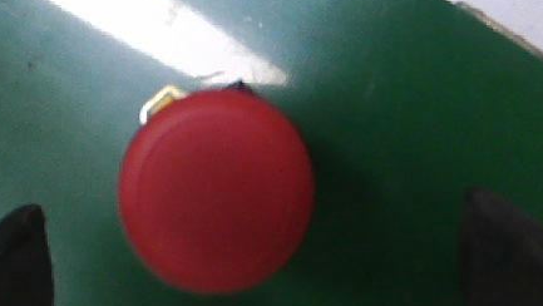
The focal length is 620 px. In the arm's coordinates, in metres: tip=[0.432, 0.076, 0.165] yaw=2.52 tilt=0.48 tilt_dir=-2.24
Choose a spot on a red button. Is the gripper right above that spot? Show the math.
Red button: at (217, 179)
Where the gripper would land: (263, 246)
Offset right in the picture: about -0.008 m
Offset up in the picture: about 0.013 m
Picture right, in the arm's axes = (cos(yaw), sin(yaw)) = (cos(2.52), sin(2.52)) = (-0.813, 0.582)
Picture up, in the arm's axes = (-sin(yaw), cos(yaw)) = (-0.582, -0.813)
Move = offset right * picture right + offset up * picture up = -0.008 * (-0.813, 0.582) + 0.013 * (-0.582, -0.813) = (-0.001, -0.015) m
Goal = tip + move = (0.432, 0.076) + (-0.001, -0.015) = (0.431, 0.061) m
Length of the move = sqrt((-0.001)^2 + (-0.015)^2) = 0.015 m
Lined up (within 0.02 m)? 0.015 < 0.02, so yes
